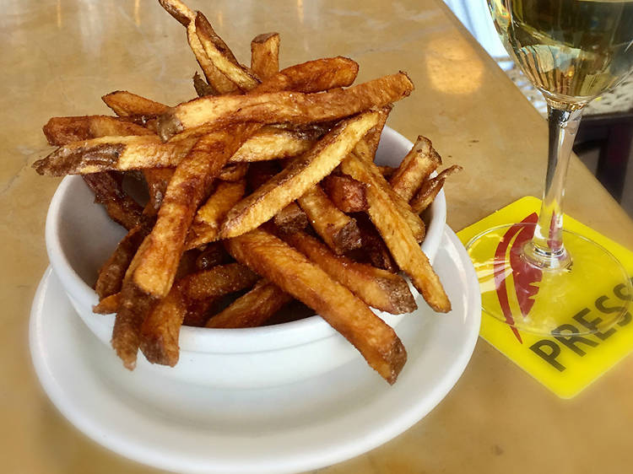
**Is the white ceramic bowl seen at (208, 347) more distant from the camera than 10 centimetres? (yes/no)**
yes

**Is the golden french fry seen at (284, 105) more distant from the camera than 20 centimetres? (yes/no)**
yes

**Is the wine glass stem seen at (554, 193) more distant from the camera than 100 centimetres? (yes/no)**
no

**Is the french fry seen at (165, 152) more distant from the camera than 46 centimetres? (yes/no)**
no

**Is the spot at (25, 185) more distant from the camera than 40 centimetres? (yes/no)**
yes

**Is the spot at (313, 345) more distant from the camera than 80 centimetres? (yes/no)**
no

